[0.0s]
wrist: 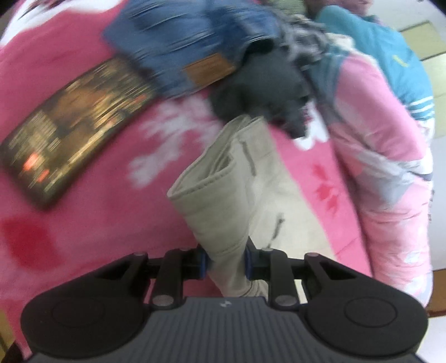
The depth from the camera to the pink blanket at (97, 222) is 14.6 centimetres.
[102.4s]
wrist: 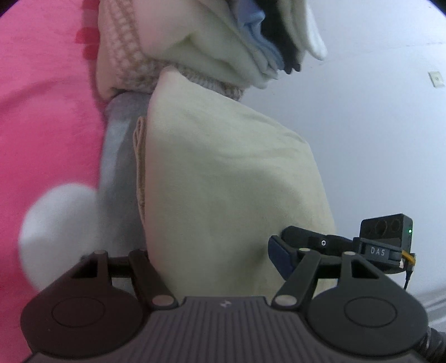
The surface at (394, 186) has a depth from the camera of 69.2 centimetres.
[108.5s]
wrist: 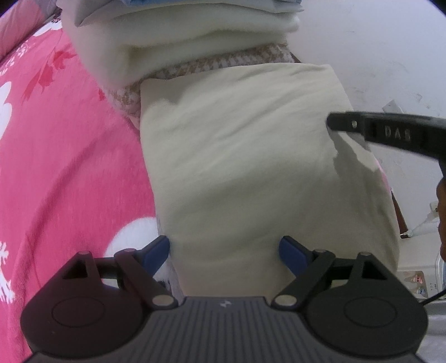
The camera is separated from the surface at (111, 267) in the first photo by 7.8 centimetres.
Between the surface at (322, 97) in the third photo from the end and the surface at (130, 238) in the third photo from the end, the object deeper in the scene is the surface at (322, 97) in the third photo from the end.
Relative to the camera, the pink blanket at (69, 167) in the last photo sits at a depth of 24.5 centimetres.
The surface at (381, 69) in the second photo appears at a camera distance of 66.6 centimetres.
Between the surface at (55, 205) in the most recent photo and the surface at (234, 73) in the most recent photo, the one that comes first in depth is the surface at (234, 73) in the most recent photo.
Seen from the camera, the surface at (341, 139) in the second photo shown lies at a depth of 82.0 centimetres.
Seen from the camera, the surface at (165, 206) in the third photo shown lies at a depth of 15.3 centimetres.
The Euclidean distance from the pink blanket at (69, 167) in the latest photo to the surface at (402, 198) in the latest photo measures 124.6 centimetres.
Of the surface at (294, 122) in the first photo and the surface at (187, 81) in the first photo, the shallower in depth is the surface at (187, 81) in the first photo.
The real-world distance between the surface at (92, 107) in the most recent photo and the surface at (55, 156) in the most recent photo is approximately 10.1 centimetres.
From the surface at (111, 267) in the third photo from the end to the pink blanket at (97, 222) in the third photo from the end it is 8.7 centimetres.
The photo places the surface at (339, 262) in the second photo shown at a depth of 8.7 centimetres.
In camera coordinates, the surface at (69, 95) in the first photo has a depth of 13.7 centimetres.
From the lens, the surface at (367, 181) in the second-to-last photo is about 76.3 centimetres away.
